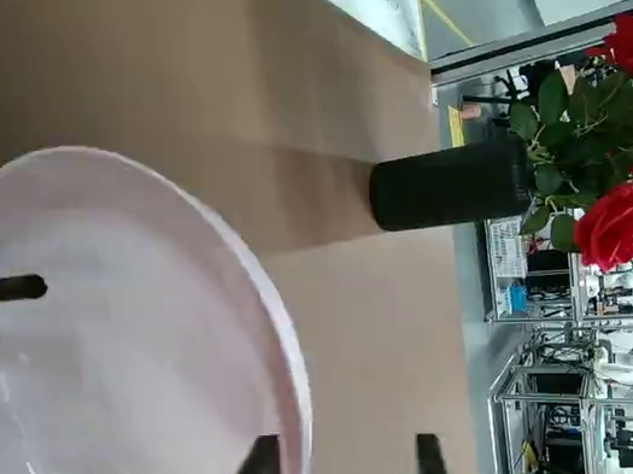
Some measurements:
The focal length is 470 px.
how far forward must the claw go to be level with the plate @ 124,346
In mm, please.
39 millimetres.
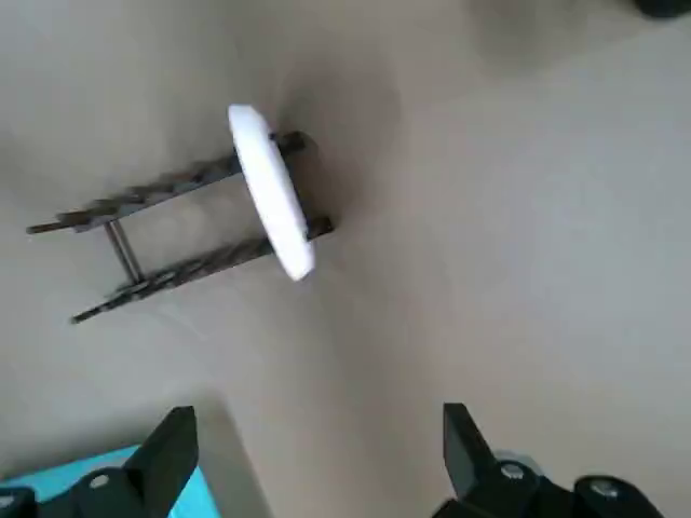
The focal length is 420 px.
how far forward must the claw go to be level with the plate @ 272,191
In mm, please.
201 millimetres.
